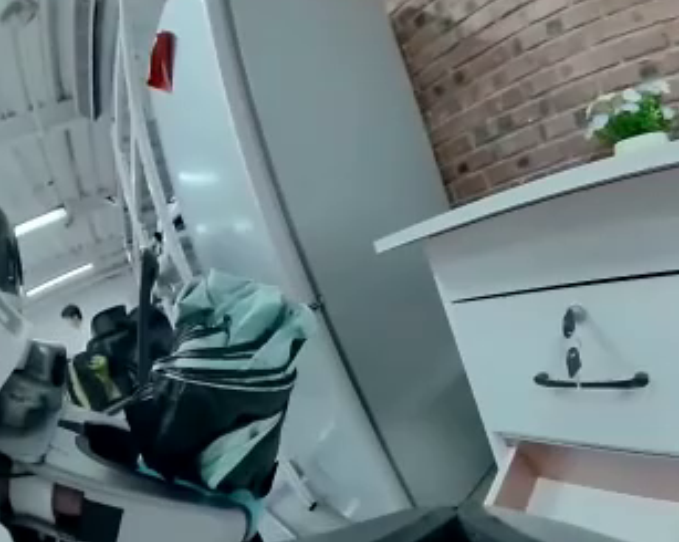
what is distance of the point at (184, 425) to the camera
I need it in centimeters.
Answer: 15.0 cm.
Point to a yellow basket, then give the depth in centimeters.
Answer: Not in the image.
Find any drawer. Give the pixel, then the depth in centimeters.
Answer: (624, 487), 25.7 cm
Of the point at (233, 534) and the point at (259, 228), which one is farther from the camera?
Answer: The point at (259, 228).
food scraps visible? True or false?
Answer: False.
